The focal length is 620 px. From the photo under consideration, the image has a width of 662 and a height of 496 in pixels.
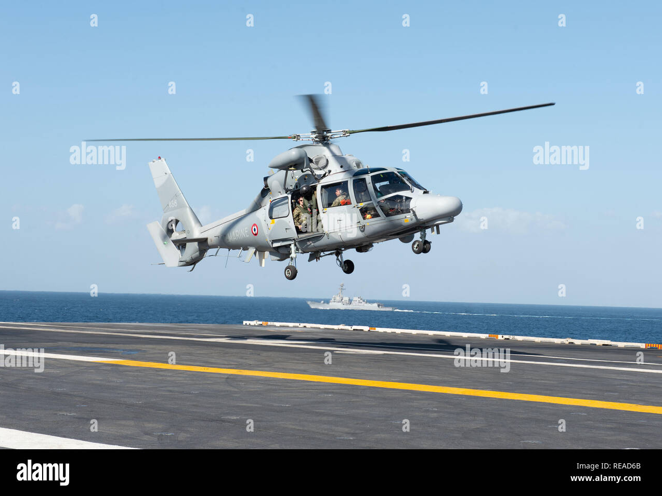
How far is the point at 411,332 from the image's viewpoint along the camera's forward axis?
40083 mm

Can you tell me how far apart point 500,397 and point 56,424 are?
8678 mm

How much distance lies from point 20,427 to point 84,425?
2.83ft

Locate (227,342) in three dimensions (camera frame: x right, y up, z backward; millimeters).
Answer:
(-4633, -4235, -27702)

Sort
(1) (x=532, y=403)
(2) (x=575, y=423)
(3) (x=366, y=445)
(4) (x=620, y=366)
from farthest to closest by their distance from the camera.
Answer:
1. (4) (x=620, y=366)
2. (1) (x=532, y=403)
3. (2) (x=575, y=423)
4. (3) (x=366, y=445)

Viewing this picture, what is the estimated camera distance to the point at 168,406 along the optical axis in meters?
11.2

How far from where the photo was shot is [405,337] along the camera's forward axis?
3574 centimetres

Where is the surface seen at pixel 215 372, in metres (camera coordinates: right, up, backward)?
(-3.07, -3.31, -16.43)

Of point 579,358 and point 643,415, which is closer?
point 643,415

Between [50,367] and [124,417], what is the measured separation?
753 centimetres

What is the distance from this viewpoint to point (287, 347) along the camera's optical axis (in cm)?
2552

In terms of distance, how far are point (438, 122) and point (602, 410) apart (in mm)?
10347

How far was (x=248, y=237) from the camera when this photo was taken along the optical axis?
26.4 m

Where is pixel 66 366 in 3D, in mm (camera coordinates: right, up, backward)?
(-7161, -3206, -16723)

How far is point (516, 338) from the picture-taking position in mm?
37074

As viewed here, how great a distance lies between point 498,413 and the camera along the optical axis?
11.2m

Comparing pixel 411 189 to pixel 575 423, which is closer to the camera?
pixel 575 423

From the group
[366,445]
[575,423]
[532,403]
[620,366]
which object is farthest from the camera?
[620,366]

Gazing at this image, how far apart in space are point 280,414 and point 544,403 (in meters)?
5.62

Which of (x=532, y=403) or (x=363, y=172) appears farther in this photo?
(x=363, y=172)
